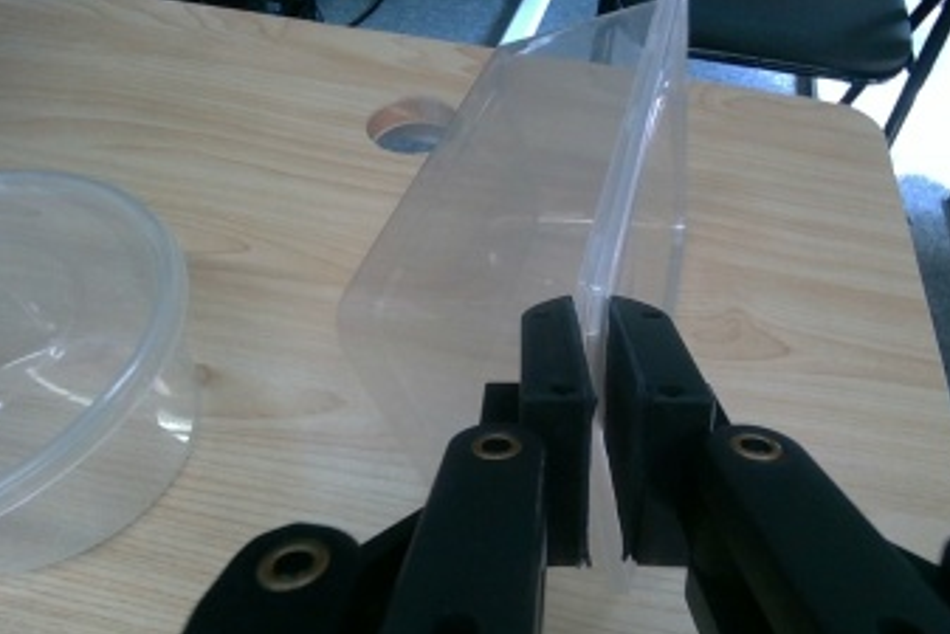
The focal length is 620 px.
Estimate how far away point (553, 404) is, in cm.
7.6
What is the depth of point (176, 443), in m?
0.208
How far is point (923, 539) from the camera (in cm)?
20.1
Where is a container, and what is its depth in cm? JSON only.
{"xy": [63, 370], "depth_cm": 22.1}
